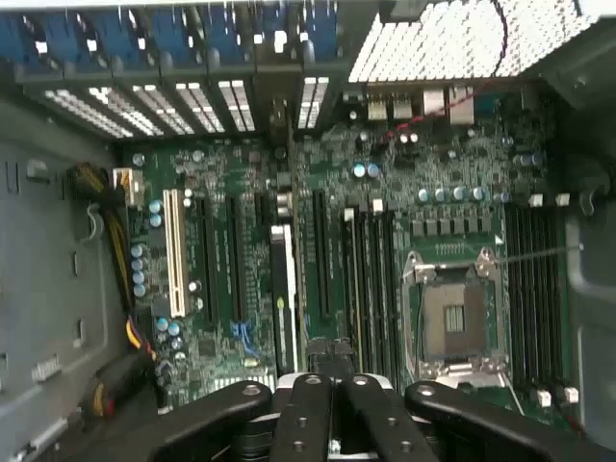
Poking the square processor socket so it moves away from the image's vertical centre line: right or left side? left
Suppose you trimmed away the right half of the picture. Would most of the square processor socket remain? no
